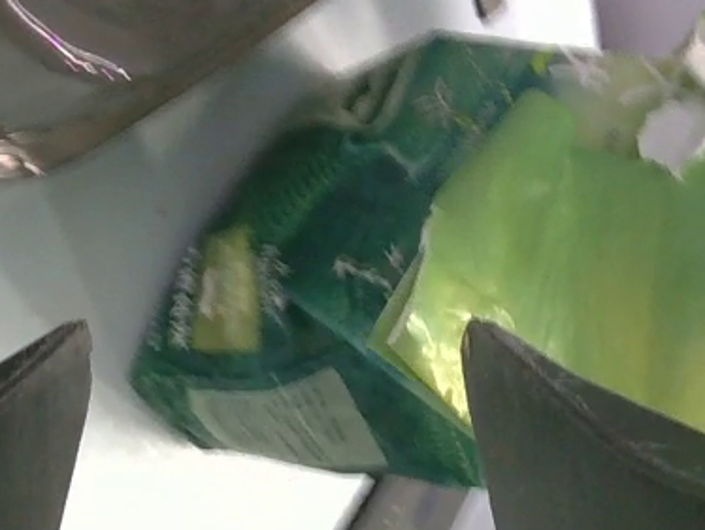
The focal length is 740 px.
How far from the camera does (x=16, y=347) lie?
0.257m

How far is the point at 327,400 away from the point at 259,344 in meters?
0.031

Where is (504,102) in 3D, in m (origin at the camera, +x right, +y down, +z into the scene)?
(0.053, -0.058, 0.265)

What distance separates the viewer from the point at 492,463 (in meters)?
0.133

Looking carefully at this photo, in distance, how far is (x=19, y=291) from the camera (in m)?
0.255

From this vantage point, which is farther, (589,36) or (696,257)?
(589,36)

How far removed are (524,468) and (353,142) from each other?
0.593ft

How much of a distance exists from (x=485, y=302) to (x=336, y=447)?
0.084m

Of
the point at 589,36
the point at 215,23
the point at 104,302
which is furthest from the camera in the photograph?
the point at 589,36

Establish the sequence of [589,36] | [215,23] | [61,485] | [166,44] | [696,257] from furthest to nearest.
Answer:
[589,36] > [696,257] > [215,23] > [166,44] > [61,485]

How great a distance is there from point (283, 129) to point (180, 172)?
0.064m

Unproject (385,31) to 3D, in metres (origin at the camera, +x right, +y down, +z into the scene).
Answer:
(0.018, -0.133, 0.419)

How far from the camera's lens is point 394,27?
42.5cm

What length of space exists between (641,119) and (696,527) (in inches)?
8.36

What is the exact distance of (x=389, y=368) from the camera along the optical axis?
217mm

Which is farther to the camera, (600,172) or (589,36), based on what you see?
(589,36)

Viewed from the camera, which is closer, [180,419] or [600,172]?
[600,172]

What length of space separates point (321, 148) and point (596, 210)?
10.3 centimetres

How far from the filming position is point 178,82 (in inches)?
8.18

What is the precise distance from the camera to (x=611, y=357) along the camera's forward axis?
22.8cm

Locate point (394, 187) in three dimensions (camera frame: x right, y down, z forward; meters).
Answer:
(0.014, -0.027, 0.254)

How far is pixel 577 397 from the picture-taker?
10.7 centimetres

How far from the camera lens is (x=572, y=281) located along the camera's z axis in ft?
0.780
